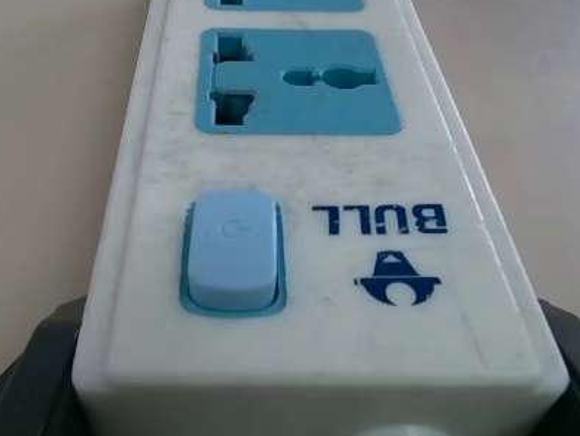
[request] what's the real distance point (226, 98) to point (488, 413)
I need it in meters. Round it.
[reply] 0.06 m
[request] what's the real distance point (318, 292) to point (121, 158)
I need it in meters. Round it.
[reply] 0.04 m
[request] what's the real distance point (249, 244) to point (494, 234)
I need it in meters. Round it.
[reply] 0.03 m
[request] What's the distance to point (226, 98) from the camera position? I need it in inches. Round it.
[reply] 4 in
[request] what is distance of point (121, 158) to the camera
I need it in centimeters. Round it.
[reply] 9 cm
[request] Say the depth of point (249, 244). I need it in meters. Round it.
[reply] 0.07 m
